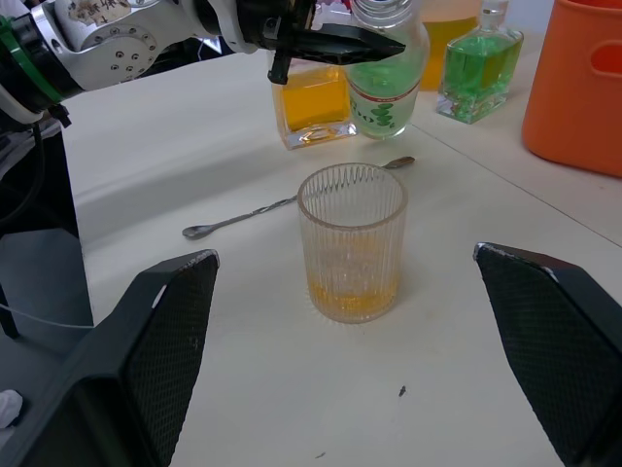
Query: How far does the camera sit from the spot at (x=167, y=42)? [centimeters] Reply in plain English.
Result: The distance from the camera to the spot at (x=167, y=42) is 30.0 centimeters.
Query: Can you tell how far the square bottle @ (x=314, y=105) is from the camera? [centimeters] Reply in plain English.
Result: In camera coordinates, the square bottle @ (x=314, y=105) has a depth of 43.1 centimeters.
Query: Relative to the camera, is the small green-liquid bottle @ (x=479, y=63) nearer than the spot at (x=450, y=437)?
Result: No.
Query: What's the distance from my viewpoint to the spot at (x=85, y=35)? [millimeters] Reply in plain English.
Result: The spot at (x=85, y=35) sits 275 millimeters from the camera.
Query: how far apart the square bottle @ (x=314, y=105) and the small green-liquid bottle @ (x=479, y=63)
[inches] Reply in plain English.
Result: The segment joining the square bottle @ (x=314, y=105) and the small green-liquid bottle @ (x=479, y=63) has a length of 7.8 inches.
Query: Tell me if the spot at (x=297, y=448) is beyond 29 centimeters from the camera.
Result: No.
